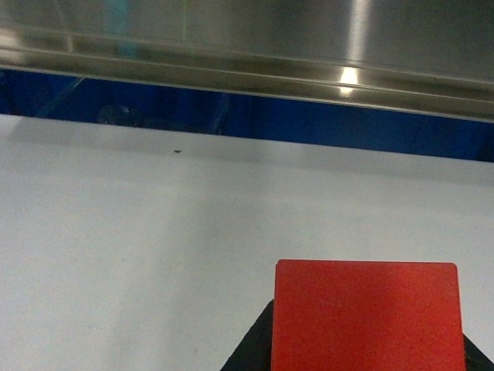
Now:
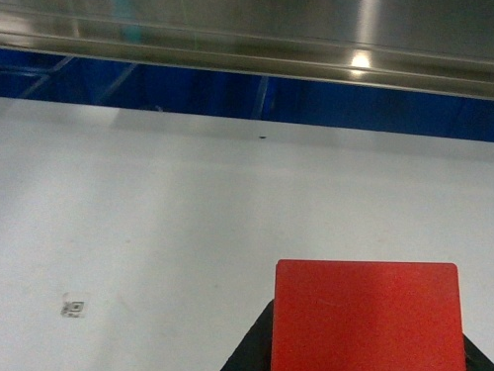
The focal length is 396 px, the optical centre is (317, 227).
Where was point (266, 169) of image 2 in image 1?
[167, 188]
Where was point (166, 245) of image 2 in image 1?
[30, 278]
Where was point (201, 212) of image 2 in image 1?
[80, 238]
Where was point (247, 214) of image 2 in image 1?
[134, 240]
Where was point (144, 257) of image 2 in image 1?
[1, 293]
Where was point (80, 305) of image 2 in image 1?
out of view
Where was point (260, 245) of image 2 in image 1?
[140, 278]
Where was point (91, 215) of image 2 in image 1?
out of view
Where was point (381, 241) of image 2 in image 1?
hidden
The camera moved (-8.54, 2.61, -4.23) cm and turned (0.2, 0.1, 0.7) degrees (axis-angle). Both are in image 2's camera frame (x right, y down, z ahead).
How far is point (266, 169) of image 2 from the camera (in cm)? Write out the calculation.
Same point in image 1: (167, 188)
Lens distortion: small
Corrected for the turn = (167, 188) rotated by (-0.2, -0.1, -0.7) degrees = (166, 191)
Shift in x = 166 - 266 = -100 px
Pixels from centre = 166 - 317 = -151 px
Depth = (focal length * move right - pixels from centre * move ahead) / shift = (396 * (-8.54) - (-151) * (-4.23)) / (-100) = (-3381.84 - 638.73) / (-100) = -4020.57 / (-100) = 40.2 cm
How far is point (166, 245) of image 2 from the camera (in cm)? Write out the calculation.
Same point in image 1: (30, 278)
Lens distortion: small
Corrected for the turn = (30, 278) rotated by (-0.2, -0.1, -0.7) degrees = (29, 283)
Shift in x = 29 - 166 = -137 px
Pixels from centre = 29 - 317 = -288 px
Depth = (focal length * move right - pixels from centre * move ahead) / shift = (396 * (-8.54) - (-288) * (-4.23)) / (-137) = (-3381.84 - 1218.24) / (-137) = -4600.08 / (-137) = 33.6 cm
